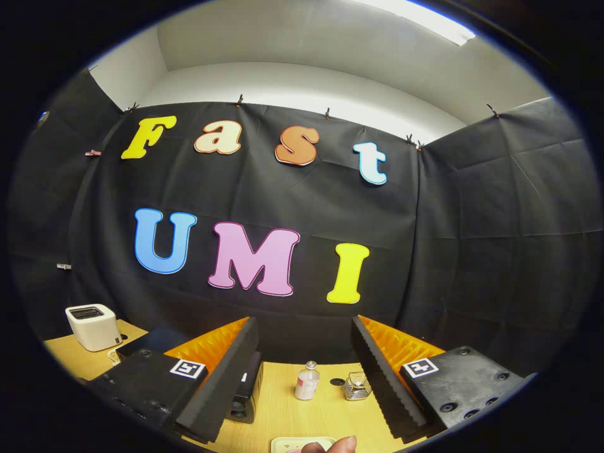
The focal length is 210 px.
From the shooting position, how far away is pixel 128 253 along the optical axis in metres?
0.610

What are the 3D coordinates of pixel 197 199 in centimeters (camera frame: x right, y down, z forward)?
(-39.7, -12.0, 70.9)

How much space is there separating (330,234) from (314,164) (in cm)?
33.3

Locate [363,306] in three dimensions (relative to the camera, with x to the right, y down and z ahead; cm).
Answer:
(26.0, 38.7, 78.4)

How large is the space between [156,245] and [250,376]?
2.074 feet

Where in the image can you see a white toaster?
[92,326]

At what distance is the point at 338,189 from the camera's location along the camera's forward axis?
2.676ft

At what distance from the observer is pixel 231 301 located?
27.04 inches

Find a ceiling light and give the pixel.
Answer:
[424, 19]

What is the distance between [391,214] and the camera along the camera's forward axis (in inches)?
33.91

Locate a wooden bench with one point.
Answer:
(304,415)

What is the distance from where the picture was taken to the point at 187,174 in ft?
2.321

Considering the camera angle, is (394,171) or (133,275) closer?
(133,275)

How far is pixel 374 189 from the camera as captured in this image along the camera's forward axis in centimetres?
85.1

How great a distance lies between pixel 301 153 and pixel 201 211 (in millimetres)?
478

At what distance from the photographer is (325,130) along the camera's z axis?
32.93 inches

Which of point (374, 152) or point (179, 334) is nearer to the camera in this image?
point (179, 334)

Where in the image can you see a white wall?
[298,88]

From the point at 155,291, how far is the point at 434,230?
1.238m

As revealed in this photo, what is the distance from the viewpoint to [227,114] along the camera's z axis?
30.17 inches
